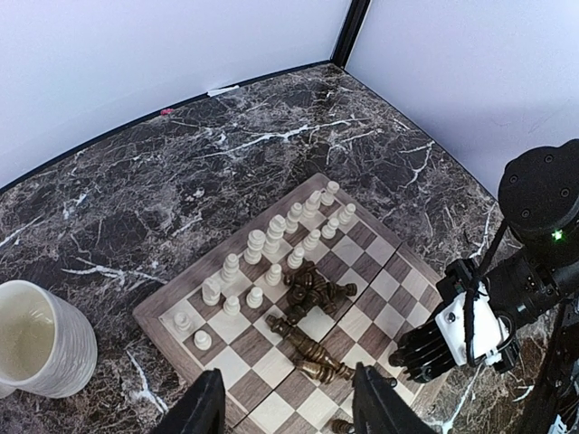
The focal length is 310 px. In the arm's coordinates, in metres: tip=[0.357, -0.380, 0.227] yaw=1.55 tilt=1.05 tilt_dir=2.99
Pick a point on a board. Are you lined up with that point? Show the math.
Board: at (272, 400)
Spot straight below the gripper: (242, 399)
Offset right in the picture ≈ 0.027 m
Offset up in the picture ≈ 0.001 m
Picture right, in the arm's axes = (cos(yaw), sin(yaw)) = (cos(1.55), sin(1.55)) = (0.021, 1.000)
Picture up, in the arm's axes = (-sin(yaw), cos(yaw)) = (-1.000, 0.021)
Move = offset right · picture right + offset up · picture up = 0.027 · (0.021, 1.000) + 0.001 · (-1.000, 0.021) = (0.000, 0.027) m
Goal = tip + move = (0.357, -0.380) + (0.000, 0.027) = (0.357, -0.353) m
Distance to move = √(0.000² + 0.027²) = 0.027 m
Lined up (within 0.02 m)? 0.027 ≥ 0.02, so no
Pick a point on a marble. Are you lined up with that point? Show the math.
Marble: at (103, 226)
Spot straight below the gripper: (242, 399)
Offset right in the picture ≈ -0.177 m
Offset up in the picture ≈ 0.174 m
Picture right, in the arm's axes = (cos(yaw), sin(yaw)) = (cos(1.55), sin(1.55)) = (0.021, 1.000)
Picture up, in the arm's axes = (-sin(yaw), cos(yaw)) = (-1.000, 0.021)
Move = offset right · picture right + offset up · picture up = -0.177 · (0.021, 1.000) + 0.174 · (-1.000, 0.021) = (-0.178, -0.173) m
Goal = tip + move = (0.357, -0.380) + (-0.178, -0.173) = (0.179, -0.553) m
Distance to move = √((-0.178)² + (-0.173)²) = 0.248 m
Lined up (within 0.02 m)? 0.248 ≥ 0.02, so no
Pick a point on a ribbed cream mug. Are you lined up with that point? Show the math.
Ribbed cream mug: at (47, 338)
Spot straight below the gripper: (242, 399)
Offset right in the picture ≈ -0.204 m
Offset up in the picture ≈ 0.029 m
Picture right, in the arm's axes = (cos(yaw), sin(yaw)) = (cos(1.55), sin(1.55)) = (0.021, 1.000)
Picture up, in the arm's axes = (-sin(yaw), cos(yaw)) = (-1.000, 0.021)
Move = offset right · picture right + offset up · picture up = -0.204 · (0.021, 1.000) + 0.029 · (-1.000, 0.021) = (-0.033, -0.203) m
Goal = tip + move = (0.357, -0.380) + (-0.033, -0.203) = (0.324, -0.583) m
Distance to move = √((-0.033)² + (-0.203)²) = 0.206 m
Lined up (within 0.02 m)? 0.206 ≥ 0.02, so no
